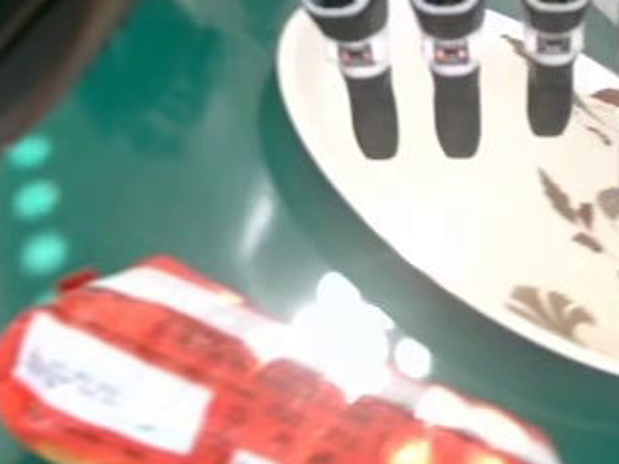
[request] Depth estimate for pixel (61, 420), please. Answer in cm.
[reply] 15.8 cm
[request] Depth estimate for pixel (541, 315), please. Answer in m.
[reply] 0.283 m
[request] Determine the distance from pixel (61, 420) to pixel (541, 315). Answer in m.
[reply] 0.189 m
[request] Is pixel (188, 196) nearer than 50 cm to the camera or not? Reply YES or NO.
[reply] YES
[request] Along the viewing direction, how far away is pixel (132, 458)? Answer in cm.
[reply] 16.0 cm
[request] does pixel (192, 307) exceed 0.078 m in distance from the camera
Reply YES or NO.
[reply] YES
